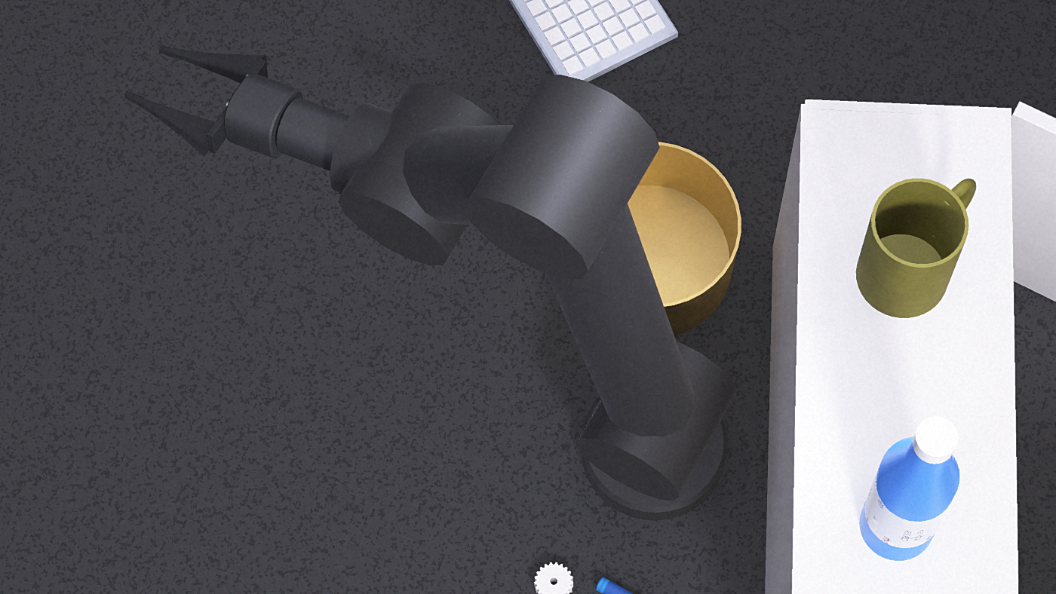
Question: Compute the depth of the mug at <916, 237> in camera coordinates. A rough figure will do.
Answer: 7 ft.

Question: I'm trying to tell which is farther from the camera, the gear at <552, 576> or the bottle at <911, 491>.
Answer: The gear.

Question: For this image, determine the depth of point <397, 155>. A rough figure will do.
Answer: 6 ft.

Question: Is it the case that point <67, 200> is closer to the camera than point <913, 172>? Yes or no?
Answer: No.

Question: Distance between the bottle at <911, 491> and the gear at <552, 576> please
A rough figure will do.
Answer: 2 ft.

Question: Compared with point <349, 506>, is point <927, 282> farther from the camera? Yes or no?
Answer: No.

